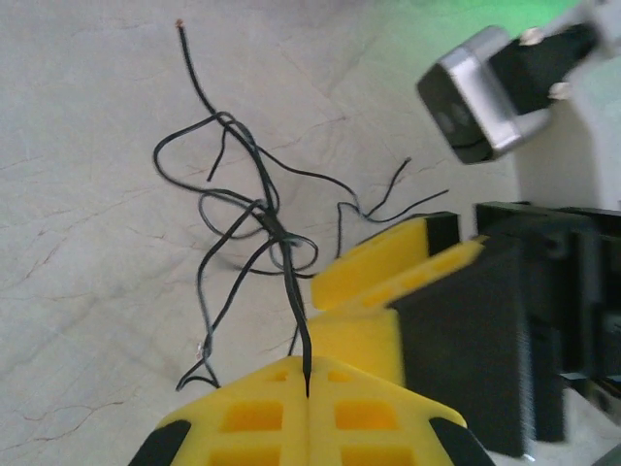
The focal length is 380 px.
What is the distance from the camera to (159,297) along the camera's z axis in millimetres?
179

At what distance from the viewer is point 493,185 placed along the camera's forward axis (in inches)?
11.17

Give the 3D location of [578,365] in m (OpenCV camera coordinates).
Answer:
(0.077, 0.037, 0.105)

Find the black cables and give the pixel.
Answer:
(262, 218)

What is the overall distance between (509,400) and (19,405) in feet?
0.59

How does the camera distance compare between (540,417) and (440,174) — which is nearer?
(540,417)

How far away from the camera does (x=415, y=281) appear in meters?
0.11

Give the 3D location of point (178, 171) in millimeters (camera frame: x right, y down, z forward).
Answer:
(-64, -32, 190)

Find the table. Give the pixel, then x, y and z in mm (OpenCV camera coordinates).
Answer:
(87, 243), at (-98, 4, 170)

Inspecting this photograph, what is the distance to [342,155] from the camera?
9.12 inches

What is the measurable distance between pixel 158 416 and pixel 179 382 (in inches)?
0.64

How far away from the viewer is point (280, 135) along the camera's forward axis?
0.710 feet

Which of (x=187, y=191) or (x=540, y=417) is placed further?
(x=187, y=191)

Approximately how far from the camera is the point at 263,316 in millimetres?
199

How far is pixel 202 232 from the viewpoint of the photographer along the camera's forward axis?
0.19 metres

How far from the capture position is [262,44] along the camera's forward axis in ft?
0.72

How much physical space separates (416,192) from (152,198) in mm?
163

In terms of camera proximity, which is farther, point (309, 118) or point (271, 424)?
point (309, 118)

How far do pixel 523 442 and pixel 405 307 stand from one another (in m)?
0.05
